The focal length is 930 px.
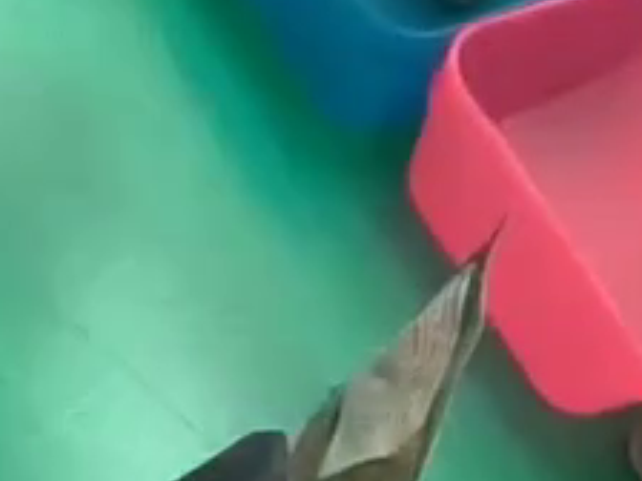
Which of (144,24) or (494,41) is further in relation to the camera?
(144,24)

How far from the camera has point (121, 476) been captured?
0.263 m

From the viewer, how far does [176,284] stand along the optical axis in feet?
0.960

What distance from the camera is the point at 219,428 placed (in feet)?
0.902

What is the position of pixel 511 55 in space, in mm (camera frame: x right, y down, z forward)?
(64, -61, 307)

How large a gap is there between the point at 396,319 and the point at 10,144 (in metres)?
0.130

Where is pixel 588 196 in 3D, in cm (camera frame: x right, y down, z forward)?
(10.3, -1.7, 34.5)

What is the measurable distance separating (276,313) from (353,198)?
0.052 m

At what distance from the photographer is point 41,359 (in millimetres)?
272

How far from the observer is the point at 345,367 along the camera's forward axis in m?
0.293

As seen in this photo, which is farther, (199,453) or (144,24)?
(144,24)

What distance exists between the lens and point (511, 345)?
305 millimetres

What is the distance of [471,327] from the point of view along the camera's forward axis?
19.2 centimetres

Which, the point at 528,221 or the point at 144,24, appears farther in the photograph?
the point at 144,24

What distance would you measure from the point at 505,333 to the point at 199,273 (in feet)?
0.332

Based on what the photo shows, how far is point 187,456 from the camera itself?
26.9cm

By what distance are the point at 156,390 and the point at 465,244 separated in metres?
0.108
